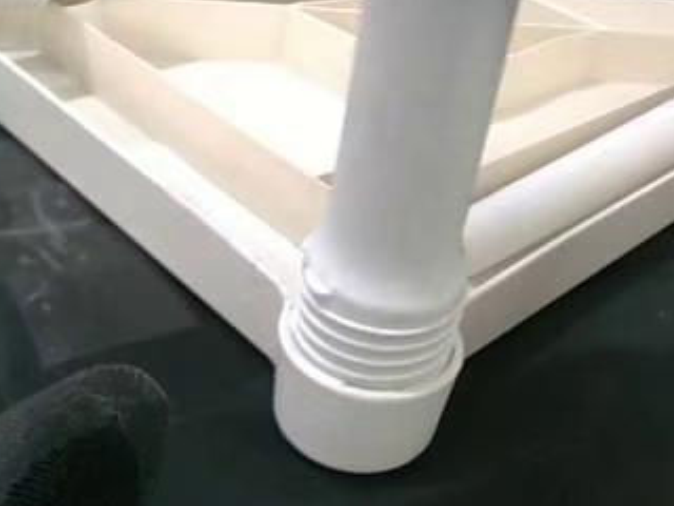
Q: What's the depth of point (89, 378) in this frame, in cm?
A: It's 9.1 cm away.
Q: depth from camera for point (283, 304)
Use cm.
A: That's 27.4 cm.
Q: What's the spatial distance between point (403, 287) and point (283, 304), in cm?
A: Looks like 5.9 cm.
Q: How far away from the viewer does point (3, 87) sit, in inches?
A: 14.9 in or so.
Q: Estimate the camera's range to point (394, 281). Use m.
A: Approximately 0.225 m.
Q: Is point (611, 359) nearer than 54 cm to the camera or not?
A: yes
